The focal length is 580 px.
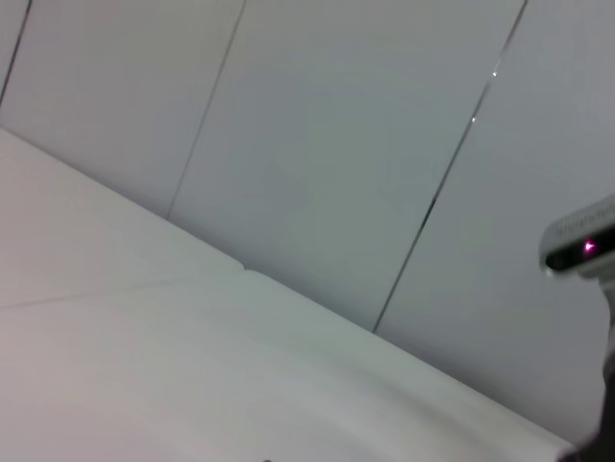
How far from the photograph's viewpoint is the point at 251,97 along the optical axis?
92.4 cm

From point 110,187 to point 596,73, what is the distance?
2.500 feet

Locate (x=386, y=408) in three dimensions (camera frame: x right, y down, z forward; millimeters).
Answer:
(88, 178, 603)

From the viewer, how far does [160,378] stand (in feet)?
1.564

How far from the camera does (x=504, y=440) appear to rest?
65.8 centimetres

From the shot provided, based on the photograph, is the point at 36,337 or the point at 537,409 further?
the point at 537,409

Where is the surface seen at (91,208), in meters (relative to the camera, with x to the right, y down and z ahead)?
(-0.302, -0.038, 0.849)

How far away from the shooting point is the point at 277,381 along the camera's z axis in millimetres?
558

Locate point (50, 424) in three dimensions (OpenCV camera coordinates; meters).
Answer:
(-0.157, 0.119, 0.370)

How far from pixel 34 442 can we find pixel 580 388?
676mm

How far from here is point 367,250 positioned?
2.840 feet

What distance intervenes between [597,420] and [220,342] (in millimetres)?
513

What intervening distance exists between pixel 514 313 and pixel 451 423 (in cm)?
22.6

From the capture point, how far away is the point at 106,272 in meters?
0.642

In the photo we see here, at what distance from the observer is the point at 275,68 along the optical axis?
0.908 metres

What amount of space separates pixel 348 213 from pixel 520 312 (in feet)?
0.902

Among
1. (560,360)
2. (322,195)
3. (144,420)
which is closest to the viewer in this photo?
(144,420)

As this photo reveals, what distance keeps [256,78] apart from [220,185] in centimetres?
17.8

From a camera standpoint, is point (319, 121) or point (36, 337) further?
point (319, 121)

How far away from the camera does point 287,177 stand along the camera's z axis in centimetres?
90.9

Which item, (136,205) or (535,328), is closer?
(535,328)

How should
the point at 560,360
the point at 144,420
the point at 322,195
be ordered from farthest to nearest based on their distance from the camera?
the point at 322,195, the point at 560,360, the point at 144,420

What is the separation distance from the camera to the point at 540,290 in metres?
0.783
